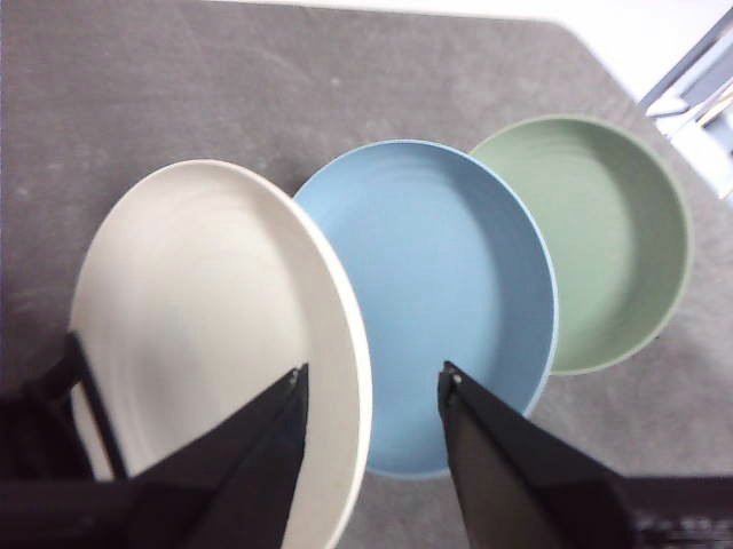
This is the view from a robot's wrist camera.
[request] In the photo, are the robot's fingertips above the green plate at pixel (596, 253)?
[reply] No
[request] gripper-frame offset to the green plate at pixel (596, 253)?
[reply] Right: 17.0 centimeters, then down: 5.3 centimeters, then forward: 26.9 centimeters
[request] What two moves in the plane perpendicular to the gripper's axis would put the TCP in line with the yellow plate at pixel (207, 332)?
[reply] Left: 8.5 centimeters, then down: 4.8 centimeters
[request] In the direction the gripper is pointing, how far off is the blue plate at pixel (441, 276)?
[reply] 18.3 centimeters
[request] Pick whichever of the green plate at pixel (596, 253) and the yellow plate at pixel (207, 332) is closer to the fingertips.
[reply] The yellow plate
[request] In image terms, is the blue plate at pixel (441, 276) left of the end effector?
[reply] No
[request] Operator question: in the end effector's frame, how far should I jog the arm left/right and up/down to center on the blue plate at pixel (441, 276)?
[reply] Right: 4.1 centimeters, then down: 4.0 centimeters
